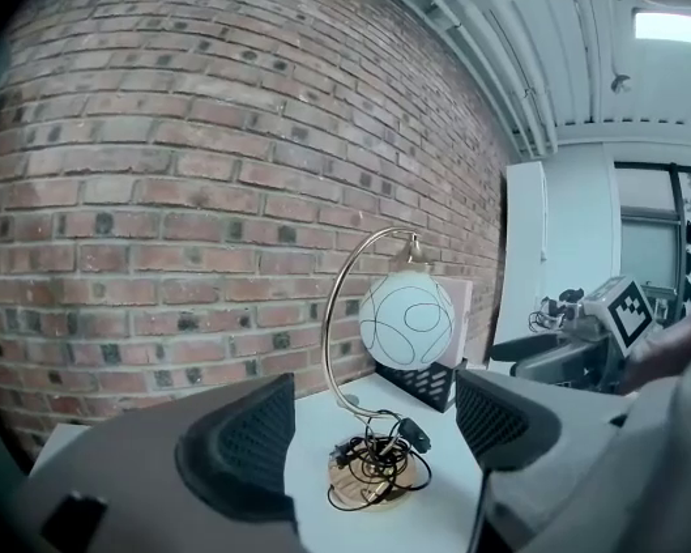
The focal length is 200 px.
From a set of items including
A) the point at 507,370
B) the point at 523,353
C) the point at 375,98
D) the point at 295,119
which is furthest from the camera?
the point at 507,370

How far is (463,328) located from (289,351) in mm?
404

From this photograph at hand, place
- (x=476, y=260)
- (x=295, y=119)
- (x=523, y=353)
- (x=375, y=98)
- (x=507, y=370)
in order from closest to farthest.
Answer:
(x=523, y=353) < (x=295, y=119) < (x=375, y=98) < (x=476, y=260) < (x=507, y=370)

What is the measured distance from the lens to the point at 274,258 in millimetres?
408

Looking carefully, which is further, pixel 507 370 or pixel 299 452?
pixel 507 370

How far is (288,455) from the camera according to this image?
0.285m

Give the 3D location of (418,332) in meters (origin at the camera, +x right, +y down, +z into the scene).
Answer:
(0.079, 0.062, 0.199)

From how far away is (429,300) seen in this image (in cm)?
20.8

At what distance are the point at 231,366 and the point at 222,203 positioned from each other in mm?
327

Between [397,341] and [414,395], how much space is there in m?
0.373

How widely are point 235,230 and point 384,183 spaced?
0.415 metres

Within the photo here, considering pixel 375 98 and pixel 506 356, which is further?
pixel 375 98

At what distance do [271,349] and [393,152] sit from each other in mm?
646

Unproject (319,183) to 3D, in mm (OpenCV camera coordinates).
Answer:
(-64, -216, 437)

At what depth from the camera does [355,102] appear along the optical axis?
45.1cm

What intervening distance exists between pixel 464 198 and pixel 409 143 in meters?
0.436

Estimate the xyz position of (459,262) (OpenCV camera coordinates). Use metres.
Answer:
(0.536, -0.071, 0.836)

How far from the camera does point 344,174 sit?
468 millimetres

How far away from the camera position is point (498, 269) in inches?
47.89

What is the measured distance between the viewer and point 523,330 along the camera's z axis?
98.4cm

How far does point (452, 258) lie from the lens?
796 mm

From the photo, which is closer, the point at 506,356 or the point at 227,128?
the point at 506,356

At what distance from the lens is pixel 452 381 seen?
0.379 metres
